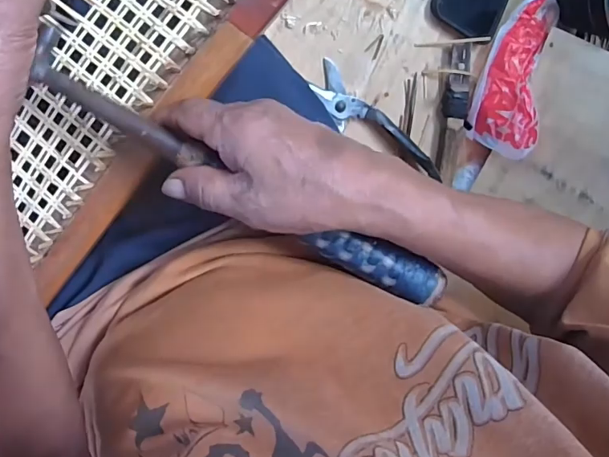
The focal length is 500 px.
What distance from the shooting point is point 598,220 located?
0.42m

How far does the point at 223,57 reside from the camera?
307mm

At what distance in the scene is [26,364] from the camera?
23.8 cm

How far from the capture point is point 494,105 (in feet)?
1.57

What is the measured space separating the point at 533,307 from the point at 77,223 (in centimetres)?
32.6

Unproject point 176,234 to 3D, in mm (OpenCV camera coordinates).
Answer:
(-96, 5, 364)

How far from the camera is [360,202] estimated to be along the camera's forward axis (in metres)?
0.25

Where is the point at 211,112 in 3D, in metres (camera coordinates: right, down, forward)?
(-0.049, -0.061, 0.253)

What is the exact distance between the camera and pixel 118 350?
31.2 centimetres

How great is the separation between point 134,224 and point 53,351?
0.452 ft

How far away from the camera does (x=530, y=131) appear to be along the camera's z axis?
46.7 centimetres

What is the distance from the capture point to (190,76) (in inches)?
12.19

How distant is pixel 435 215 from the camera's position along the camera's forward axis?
26.2cm

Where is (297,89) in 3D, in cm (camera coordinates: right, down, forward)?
(-0.4, -11.0, 38.3)
